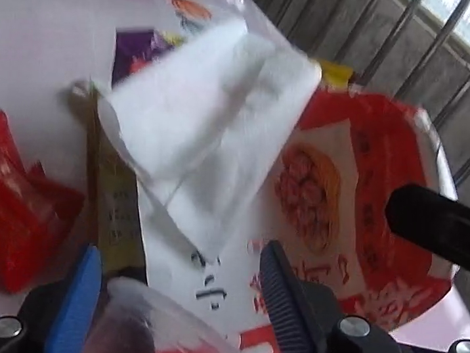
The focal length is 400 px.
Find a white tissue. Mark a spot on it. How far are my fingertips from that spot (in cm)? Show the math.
Where the fingertips would meet: at (180, 259), depth ≈ 13.1 cm
White tissue: at (203, 121), depth ≈ 19.3 cm
Ahead = object depth − fingertip depth = 19.3 − 13.1 = 6.2 cm
Right of the fingertips ≈ 1.1 cm
Down from the fingertips ≈ -5.0 cm
Straight-line distance = √(ahead² + right² + down²) = √(6.2² + 1.1² + (-5.0)²) = 8.0 cm
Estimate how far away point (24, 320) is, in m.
0.079
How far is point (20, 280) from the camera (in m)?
0.187
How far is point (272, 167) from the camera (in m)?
0.244
